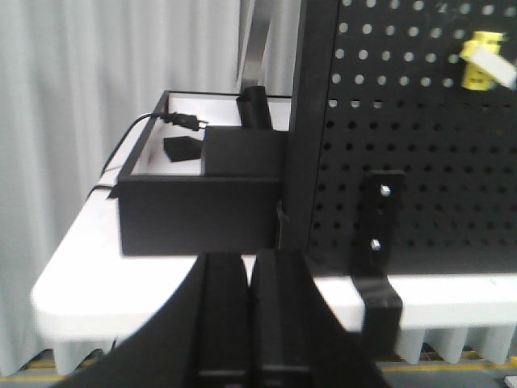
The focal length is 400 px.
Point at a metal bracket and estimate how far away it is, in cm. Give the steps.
Position in the image: (383, 185)
Edge pixels: (375, 356), (378, 171)
Size in the image = √((378 - 375)² + (356 - 171)²) = 185 px
True size ≈ 14.5 cm
Distance = focal length × true size / size in the image = 400 × 14.5 / 185 = 31.4 cm
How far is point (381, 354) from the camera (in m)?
0.314
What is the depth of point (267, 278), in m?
0.096
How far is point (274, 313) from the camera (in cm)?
8.3
